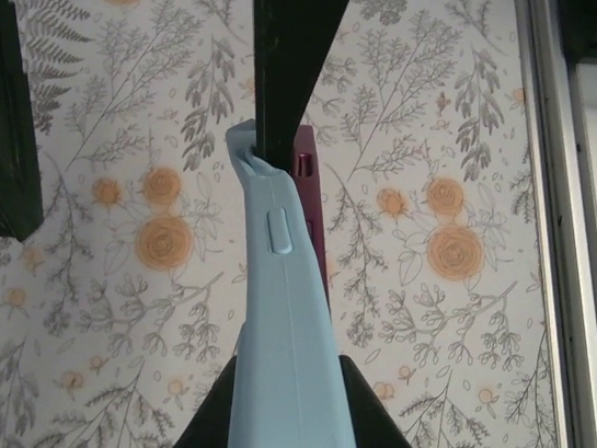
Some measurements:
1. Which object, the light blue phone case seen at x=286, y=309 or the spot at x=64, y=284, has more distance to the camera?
the spot at x=64, y=284
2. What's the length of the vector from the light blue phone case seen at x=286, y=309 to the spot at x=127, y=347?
about 27.0 cm
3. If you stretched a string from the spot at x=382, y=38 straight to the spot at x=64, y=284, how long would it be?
about 29.7 cm
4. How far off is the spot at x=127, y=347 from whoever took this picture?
about 31.1 cm
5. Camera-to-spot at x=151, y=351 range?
about 31.2 cm
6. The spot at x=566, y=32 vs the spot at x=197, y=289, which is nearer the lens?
the spot at x=197, y=289
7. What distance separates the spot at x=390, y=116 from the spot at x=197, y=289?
about 18.9 cm
